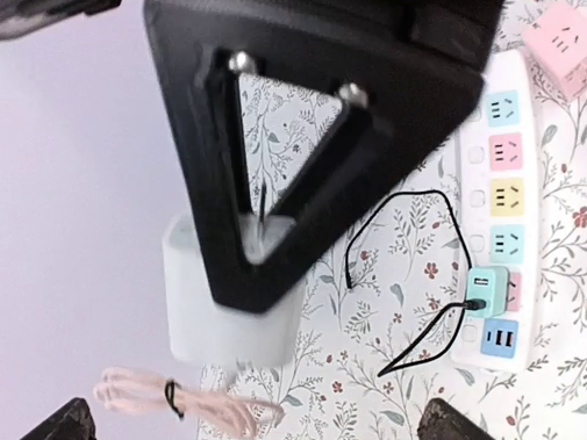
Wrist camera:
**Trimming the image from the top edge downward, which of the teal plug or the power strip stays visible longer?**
the teal plug

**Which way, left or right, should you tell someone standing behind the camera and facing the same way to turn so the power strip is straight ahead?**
right

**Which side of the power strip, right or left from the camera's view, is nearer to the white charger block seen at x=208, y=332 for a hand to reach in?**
left

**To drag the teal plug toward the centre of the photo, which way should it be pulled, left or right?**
left

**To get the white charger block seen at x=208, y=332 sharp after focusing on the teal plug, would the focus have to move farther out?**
no

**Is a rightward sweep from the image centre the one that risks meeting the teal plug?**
yes

